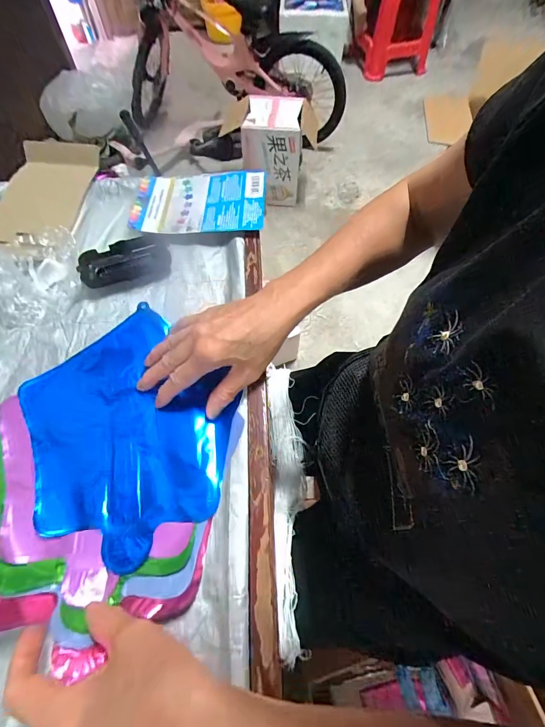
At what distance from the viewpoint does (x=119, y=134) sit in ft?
4.829

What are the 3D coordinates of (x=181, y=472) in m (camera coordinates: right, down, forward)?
(-0.090, 0.107, 0.344)

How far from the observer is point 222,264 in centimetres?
45.7

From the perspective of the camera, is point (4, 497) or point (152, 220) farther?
point (152, 220)

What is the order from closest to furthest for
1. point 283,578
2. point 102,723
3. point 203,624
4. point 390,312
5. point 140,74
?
1. point 102,723
2. point 203,624
3. point 283,578
4. point 390,312
5. point 140,74

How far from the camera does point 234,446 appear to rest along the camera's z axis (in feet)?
1.120

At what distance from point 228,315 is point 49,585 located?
10.80 inches

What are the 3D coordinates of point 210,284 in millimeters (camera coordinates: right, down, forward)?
(-79, -101, 446)

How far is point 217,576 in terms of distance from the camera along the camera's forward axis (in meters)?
0.295

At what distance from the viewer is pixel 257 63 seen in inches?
57.83

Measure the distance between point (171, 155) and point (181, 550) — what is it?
179.0cm

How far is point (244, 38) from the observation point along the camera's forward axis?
1450 mm

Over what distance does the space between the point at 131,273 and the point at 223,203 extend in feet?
0.522

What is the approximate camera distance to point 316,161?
1664mm

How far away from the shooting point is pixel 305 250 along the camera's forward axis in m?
1.452

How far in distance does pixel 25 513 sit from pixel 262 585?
22.4 centimetres

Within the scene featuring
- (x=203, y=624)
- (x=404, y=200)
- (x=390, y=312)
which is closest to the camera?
(x=203, y=624)

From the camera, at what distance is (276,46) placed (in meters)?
1.413

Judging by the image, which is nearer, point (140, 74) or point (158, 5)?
point (158, 5)

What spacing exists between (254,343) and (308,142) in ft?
5.444

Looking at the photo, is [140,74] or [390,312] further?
[140,74]

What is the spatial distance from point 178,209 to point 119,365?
0.236 meters

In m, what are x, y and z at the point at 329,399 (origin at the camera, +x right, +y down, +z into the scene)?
(0.070, 0.044, 0.431)
